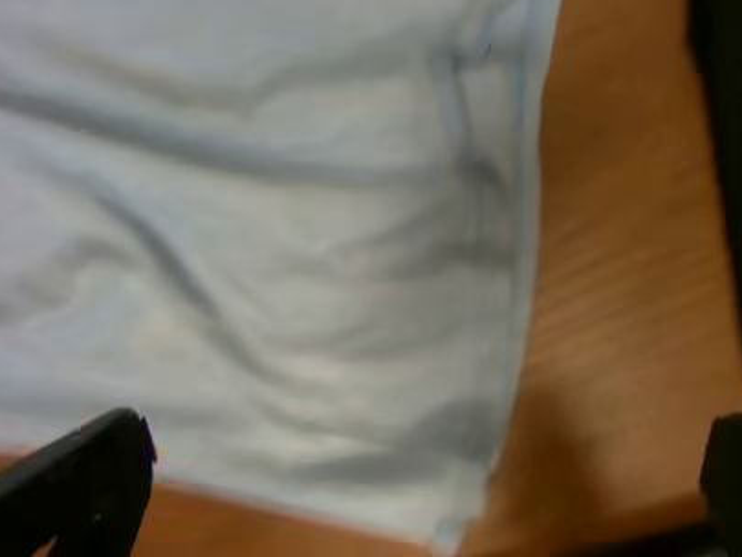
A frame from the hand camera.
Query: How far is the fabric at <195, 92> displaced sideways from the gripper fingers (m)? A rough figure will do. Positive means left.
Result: 0.12
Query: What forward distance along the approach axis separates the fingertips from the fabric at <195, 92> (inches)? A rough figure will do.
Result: 9
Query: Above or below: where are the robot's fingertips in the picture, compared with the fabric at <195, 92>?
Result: below
